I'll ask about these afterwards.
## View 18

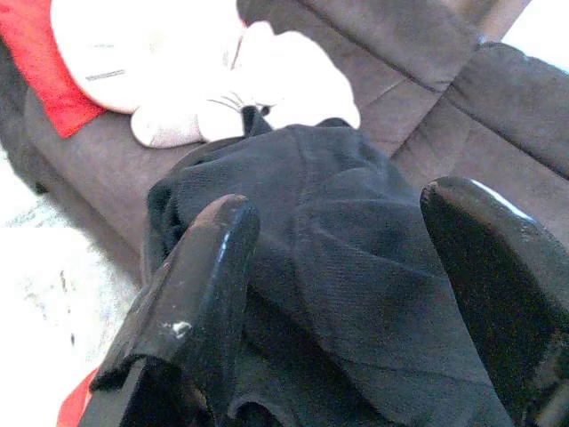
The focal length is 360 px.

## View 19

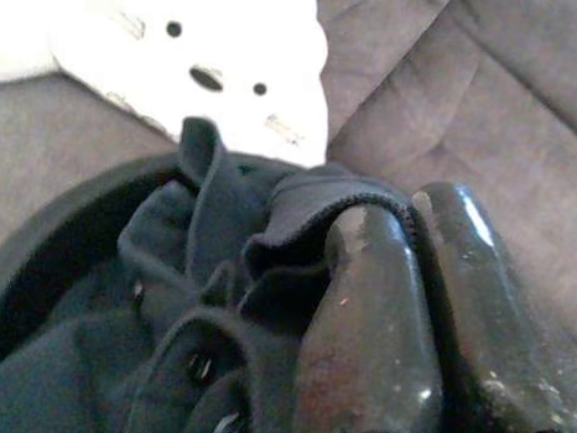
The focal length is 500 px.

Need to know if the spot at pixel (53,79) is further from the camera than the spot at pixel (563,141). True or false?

false

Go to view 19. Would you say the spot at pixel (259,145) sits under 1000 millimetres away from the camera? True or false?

true

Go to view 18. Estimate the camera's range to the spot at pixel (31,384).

The camera is 700 millimetres from the spot at pixel (31,384).

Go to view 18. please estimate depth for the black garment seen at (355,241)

It's 117 millimetres away.

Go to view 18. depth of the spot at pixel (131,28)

Roughly 628 millimetres from the viewpoint.

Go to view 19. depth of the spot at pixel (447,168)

Approximately 883 millimetres.

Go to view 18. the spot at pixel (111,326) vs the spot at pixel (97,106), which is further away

Probably the spot at pixel (111,326).

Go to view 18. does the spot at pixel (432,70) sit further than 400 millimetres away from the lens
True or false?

true

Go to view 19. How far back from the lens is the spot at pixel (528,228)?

Around 884 millimetres.

